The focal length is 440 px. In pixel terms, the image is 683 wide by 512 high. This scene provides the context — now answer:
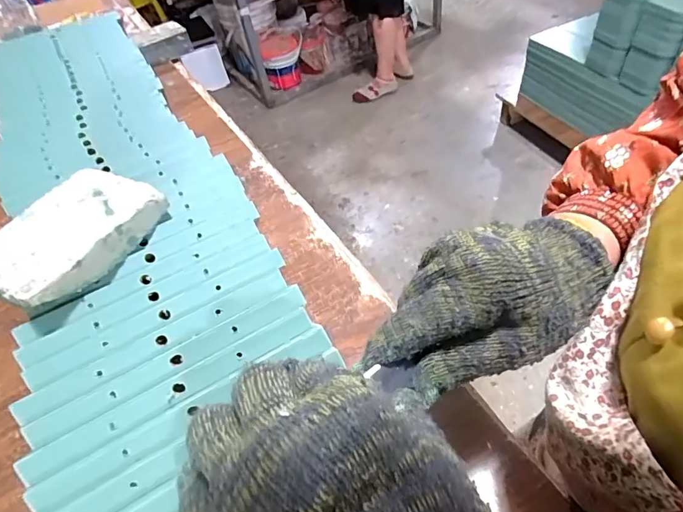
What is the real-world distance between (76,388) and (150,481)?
0.069 m

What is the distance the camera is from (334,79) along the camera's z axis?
87.01 inches

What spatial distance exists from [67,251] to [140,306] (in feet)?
0.165

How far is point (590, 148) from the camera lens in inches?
10.79

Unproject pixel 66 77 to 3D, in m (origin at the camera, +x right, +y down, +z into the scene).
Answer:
(-0.276, -0.179, 0.475)

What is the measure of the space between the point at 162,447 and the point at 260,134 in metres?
1.844

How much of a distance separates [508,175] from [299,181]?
819mm

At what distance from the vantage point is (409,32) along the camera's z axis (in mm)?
2364

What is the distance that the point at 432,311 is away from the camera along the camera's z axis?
201mm

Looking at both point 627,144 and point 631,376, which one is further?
point 627,144

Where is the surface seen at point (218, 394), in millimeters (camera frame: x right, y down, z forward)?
(-58, 67, 211)

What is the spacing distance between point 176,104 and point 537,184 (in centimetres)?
135.0

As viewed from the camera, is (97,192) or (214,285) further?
(97,192)

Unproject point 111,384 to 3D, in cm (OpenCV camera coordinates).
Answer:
(-11.3, 6.5, 22.3)

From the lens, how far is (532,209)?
1551 mm

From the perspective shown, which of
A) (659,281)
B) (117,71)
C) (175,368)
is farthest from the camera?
(117,71)

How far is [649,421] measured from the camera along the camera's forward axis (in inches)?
6.63

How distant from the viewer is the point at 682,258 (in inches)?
6.92

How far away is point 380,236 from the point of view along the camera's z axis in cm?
152.0

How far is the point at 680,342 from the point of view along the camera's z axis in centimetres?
16.3

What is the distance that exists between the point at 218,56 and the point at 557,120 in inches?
62.81

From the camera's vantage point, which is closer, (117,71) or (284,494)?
(284,494)

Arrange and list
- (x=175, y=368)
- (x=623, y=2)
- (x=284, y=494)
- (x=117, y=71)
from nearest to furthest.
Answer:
(x=284, y=494), (x=175, y=368), (x=117, y=71), (x=623, y=2)
